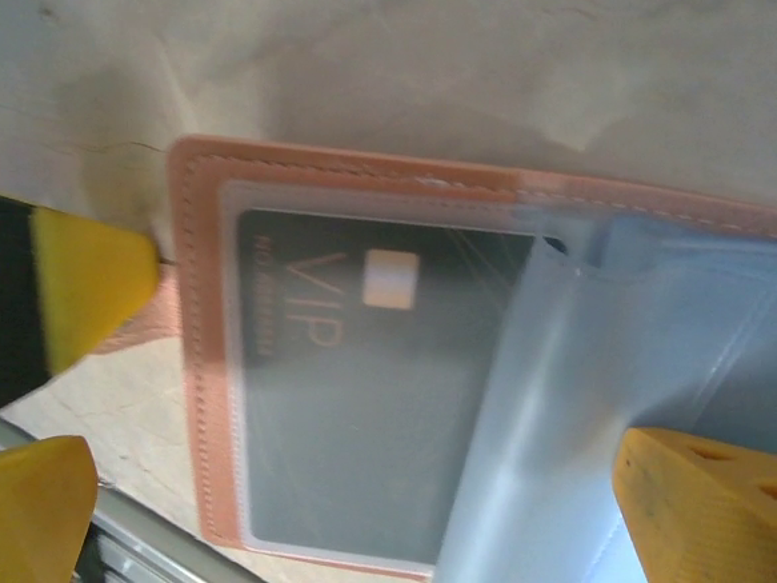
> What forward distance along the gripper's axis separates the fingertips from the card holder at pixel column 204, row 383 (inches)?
0.8
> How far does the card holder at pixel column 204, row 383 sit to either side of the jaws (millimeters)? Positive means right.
-31
